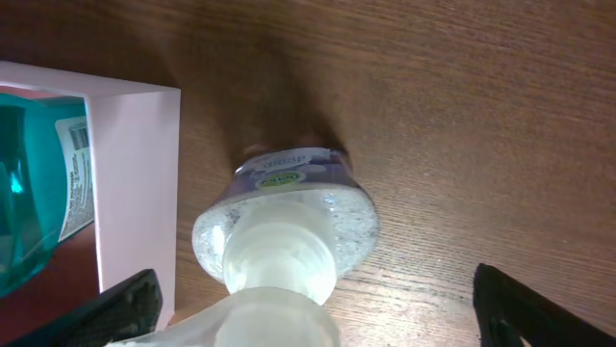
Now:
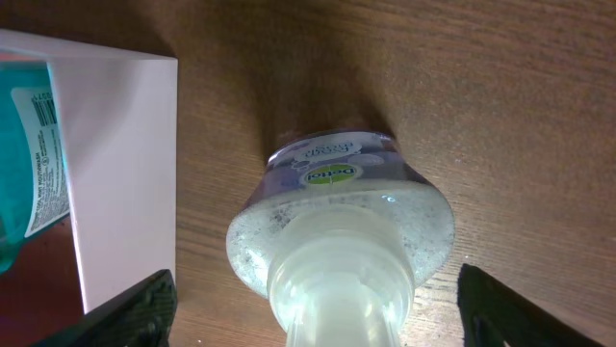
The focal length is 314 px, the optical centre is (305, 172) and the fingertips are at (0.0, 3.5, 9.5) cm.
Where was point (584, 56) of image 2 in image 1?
[524, 86]
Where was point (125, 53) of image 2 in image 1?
[139, 85]
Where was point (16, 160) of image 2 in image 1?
[53, 178]
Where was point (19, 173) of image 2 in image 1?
[55, 190]
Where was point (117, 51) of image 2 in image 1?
[133, 84]
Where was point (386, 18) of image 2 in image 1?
[359, 55]
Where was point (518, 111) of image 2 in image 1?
[474, 131]
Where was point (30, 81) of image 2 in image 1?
[64, 114]
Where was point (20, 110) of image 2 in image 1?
[61, 137]
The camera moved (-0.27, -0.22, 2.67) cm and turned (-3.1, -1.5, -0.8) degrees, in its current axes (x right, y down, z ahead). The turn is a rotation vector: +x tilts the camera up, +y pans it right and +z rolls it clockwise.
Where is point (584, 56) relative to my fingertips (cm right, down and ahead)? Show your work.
Same point in image 1: (524, 86)
Lens distortion: small
With the camera's turn undone = (524, 86) rotated by (3.1, 1.5, 0.8) degrees = (542, 69)
Parallax in x = 542 - 584 = -42 px
Pixels from centre = 542 - 305 = 237 px
Depth = (focal length · move right - pixels from centre · move ahead) / parallax = (314 · (-0.27) - 237 · 2.67) / (-42) = (-84.78 - 632.79) / (-42) = -717.57 / (-42) = 17.1 cm
Right of the camera ≈ 15.4 cm
Down from the camera ≈ -6.4 cm
From the fingertips = (right, down, depth) - fingertips = (15.4, -6.4, 17.1) - (0.0, 3.5, 9.5) = (15.4, -9.9, 7.6) cm
Between the fingers? no
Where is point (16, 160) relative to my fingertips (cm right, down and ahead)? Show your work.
Same point in image 1: (53, 178)
Lens distortion: small
With the camera's turn undone = (53, 178) rotated by (3.1, 1.5, 0.8) degrees = (66, 158)
Parallax in x = 66 - 16 = 50 px
Pixels from centre = 66 - 305 = -239 px
Depth = (focal length · move right - pixels from centre · move ahead) / parallax = (314 · (-0.27) - (-239) · 2.67) / 50 = (-84.78 - (-638.13)) / 50 = 553.35 / 50 = 11.1 cm
Right of the camera = (x - centre x) · depth / focal length = (16 - 305) · 11.1 / 314 = -10.2 cm
Down from the camera = (y - centre y) · depth / focal length = (160 - 172) · 11.1 / 314 = -0.4 cm
From the fingertips = (right, down, depth) - fingertips = (-10.2, -0.4, 11.1) - (0.0, 3.5, 9.5) = (-10.2, -3.9, 1.6) cm
Between the fingers? no
